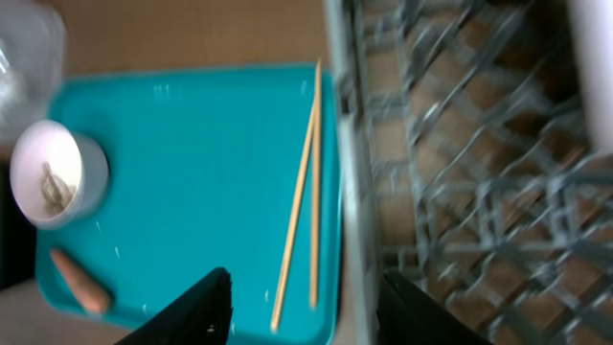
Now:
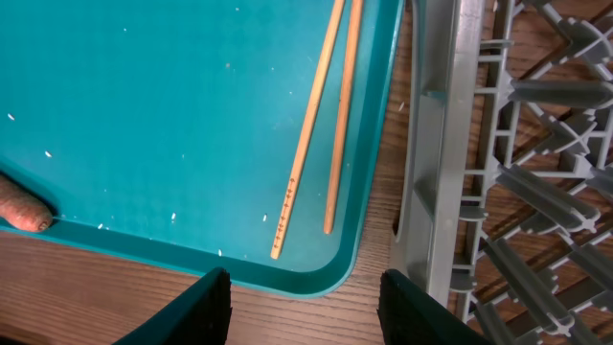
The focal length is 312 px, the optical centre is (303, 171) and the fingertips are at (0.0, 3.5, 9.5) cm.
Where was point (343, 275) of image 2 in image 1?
[327, 340]
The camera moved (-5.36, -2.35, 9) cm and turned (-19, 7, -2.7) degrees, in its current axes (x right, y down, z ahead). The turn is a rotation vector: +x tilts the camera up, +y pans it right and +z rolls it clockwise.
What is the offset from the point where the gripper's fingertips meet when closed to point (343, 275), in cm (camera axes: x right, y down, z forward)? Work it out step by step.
Match in image 1: (327, 340)
Lens distortion: small
Without the rotation = (327, 340) rotated by (19, -7, 2.7) degrees = (283, 223)
Parallax in x = 283 − 343 = -60 px
Pixels from centre = 283 − 303 = -20 px
Depth = (focal length × move right − pixels from centre × move ahead) ÷ parallax = (312 × (-5.36) − (-20) × 9) ÷ (-60) = (-1672.32 − (-180)) ÷ (-60) = -1492.32 ÷ (-60) = 24.9 cm
Right of the camera = (x − centre x) × depth ÷ focal length = (343 − 303) × 24.9 ÷ 312 = 3.2 cm
Down from the camera = (y − centre y) × depth ÷ focal length = (275 − 171) × 24.9 ÷ 312 = 8.3 cm
From the fingertips = (right, down, depth) − fingertips = (3.2, 8.3, 24.9) − (0.0, 3.5, 9.5) = (3.2, 4.8, 15.4) cm
Between the fingers? no
